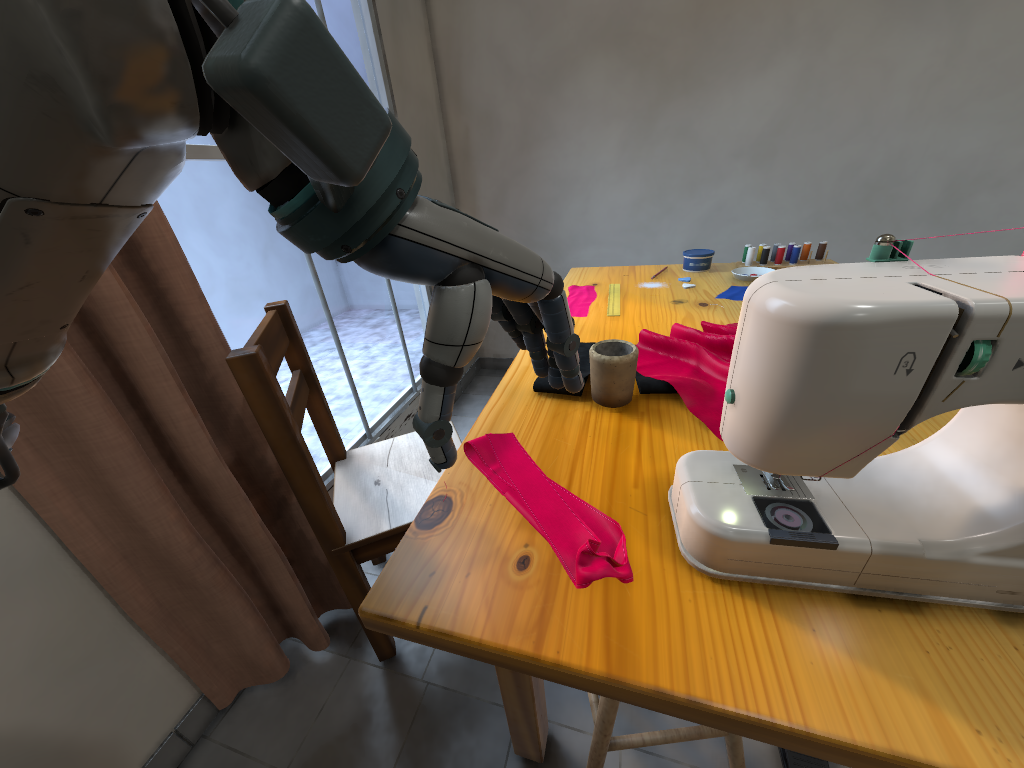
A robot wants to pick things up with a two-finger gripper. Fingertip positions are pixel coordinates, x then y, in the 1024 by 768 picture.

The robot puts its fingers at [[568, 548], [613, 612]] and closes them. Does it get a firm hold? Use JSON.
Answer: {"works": true}

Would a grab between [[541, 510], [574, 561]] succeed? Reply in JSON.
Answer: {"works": false, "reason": "finger_hits_object"}

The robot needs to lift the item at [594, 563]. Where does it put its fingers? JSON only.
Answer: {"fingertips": [[568, 590], [633, 536]]}

